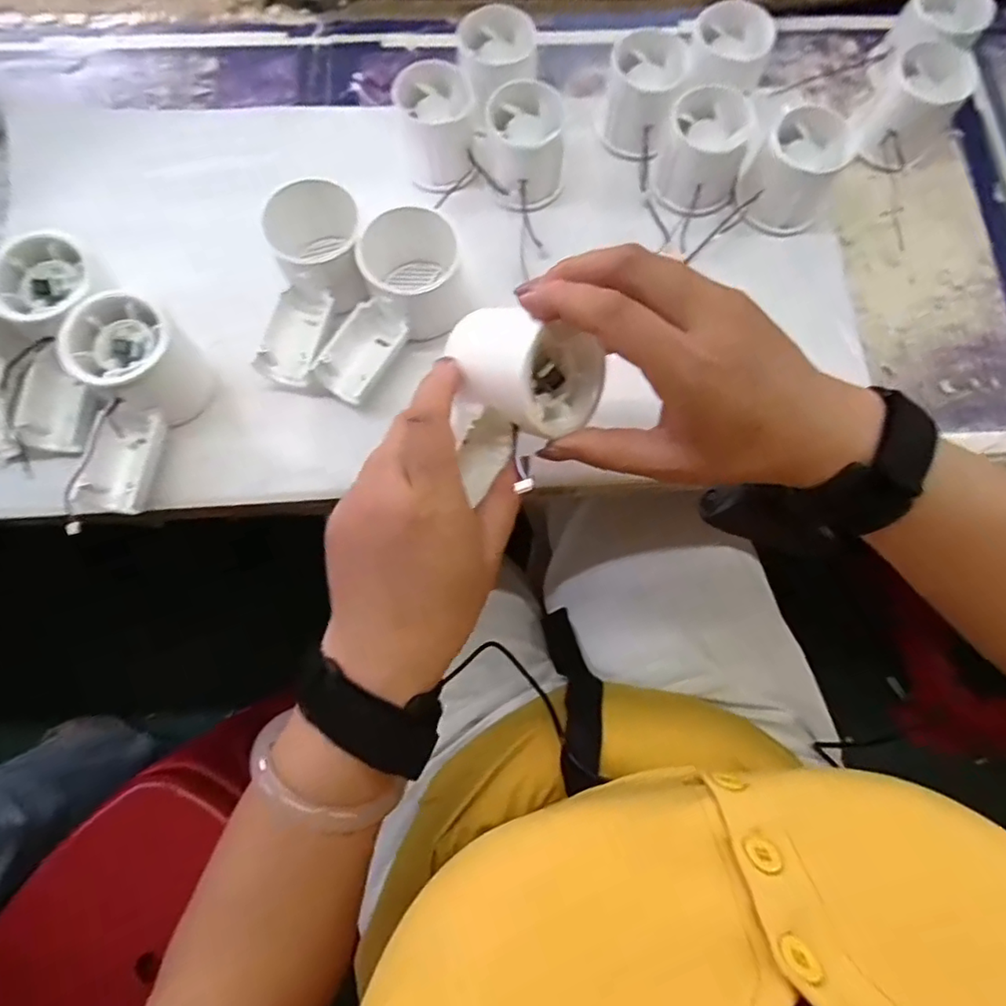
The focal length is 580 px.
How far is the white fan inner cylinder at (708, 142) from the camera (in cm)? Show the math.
Endpoints: (720, 84), (682, 214)
Physical size ≈ 8.9 cm
Size in pixels = √((720 - 682)² + (214 - 84)²) = 135 px
Distance = focal length × physical size / size in pixels = 580 × 8.9 / 135 = 38.2 cm
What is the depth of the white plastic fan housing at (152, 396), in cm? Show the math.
Endpoints: (133, 293), (133, 514)
Physical size ≈ 12.4 cm
Size in pixels = 514 - 293 = 221 px
Distance = focal length × physical size / size in pixels = 580 × 12.4 / 221 = 32.5 cm
